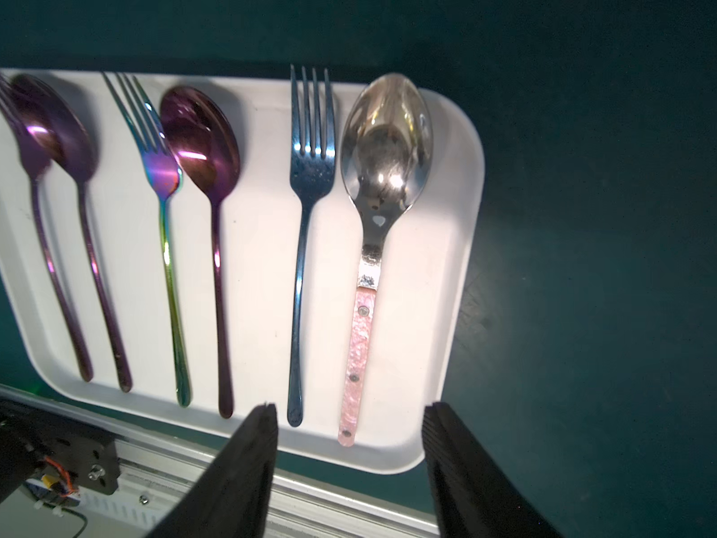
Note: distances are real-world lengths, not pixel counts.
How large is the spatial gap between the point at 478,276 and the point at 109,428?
0.317m

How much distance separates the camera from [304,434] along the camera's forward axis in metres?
0.218

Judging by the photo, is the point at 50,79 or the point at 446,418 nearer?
the point at 446,418

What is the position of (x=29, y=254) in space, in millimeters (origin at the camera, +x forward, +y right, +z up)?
(199, -232, 9)

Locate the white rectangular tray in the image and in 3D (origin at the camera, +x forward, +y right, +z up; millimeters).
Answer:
(449, 325), at (170, 50, -29)

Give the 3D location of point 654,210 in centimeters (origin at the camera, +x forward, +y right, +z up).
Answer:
(14.5, 13.6, 2.5)

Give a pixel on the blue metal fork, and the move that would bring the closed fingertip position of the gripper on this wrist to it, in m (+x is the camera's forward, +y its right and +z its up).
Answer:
(310,154), offset (0.054, -0.024, 0.103)

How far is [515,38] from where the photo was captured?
13.0 centimetres

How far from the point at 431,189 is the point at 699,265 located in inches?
5.08

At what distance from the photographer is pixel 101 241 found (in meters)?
0.188

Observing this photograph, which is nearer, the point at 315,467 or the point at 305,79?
the point at 305,79

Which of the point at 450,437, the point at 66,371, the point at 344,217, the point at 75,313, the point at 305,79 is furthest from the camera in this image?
the point at 66,371

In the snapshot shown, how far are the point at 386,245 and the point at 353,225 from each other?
20 millimetres

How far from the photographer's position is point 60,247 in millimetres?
194

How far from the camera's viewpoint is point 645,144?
0.137 metres

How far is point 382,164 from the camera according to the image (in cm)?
13.3

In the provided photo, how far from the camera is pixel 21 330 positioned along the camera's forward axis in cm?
21.4

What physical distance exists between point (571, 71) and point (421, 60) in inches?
2.48

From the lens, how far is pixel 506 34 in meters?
0.130
